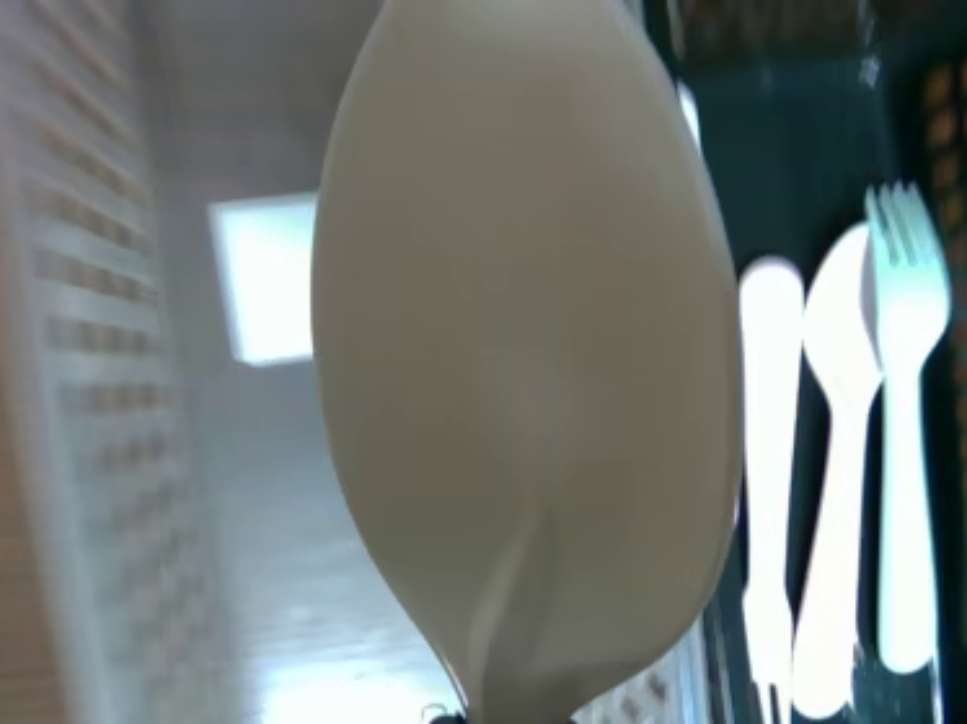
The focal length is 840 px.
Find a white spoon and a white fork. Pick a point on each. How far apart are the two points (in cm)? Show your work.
White spoon: pixel (841, 360), depth ≈ 26.2 cm
White fork: pixel (911, 270), depth ≈ 25.2 cm
Difference in the image plane ≈ 3.1 cm
Depth difference = 26.2 - 25.2 = 1.0 cm
Straight-line distance = sqrt(difference in the image plane^2 + depth difference^2) = sqrt(3.1^2 + 1.0^2) = 3.3 cm
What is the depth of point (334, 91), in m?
0.24
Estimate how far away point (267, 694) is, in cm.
25.4
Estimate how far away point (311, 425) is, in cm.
24.7
